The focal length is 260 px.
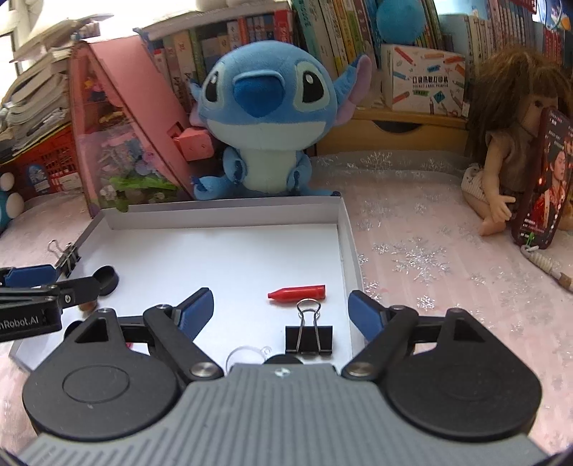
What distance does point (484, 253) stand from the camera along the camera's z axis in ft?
0.74

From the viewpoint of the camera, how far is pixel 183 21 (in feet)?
0.89

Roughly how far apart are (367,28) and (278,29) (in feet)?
0.45

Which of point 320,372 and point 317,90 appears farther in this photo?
point 317,90

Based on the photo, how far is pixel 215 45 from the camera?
0.31 meters

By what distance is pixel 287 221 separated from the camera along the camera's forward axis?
280 mm

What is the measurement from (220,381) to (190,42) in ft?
1.35

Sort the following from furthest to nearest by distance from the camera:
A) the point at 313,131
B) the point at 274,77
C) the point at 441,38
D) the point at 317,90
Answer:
the point at 441,38, the point at 313,131, the point at 317,90, the point at 274,77

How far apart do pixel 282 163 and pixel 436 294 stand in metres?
0.20

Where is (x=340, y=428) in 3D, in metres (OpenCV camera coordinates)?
(0.011, 0.037, 0.039)

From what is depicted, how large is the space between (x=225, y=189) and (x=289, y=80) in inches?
5.12

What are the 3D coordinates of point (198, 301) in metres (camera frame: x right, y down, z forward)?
(-0.037, 0.032, 0.110)

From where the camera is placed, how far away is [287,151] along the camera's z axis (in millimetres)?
266

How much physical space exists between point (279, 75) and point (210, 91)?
2.97 inches

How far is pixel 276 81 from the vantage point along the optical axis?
0.21 metres

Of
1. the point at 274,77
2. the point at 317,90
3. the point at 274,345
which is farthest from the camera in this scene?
the point at 317,90

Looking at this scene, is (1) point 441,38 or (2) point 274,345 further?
(1) point 441,38

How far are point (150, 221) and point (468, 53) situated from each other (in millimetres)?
496

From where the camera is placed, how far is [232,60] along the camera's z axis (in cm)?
21.9

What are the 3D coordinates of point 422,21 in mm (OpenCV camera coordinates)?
(185, -275, 238)

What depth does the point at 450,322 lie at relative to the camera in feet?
0.24

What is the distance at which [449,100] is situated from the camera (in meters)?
0.30

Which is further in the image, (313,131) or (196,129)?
(196,129)
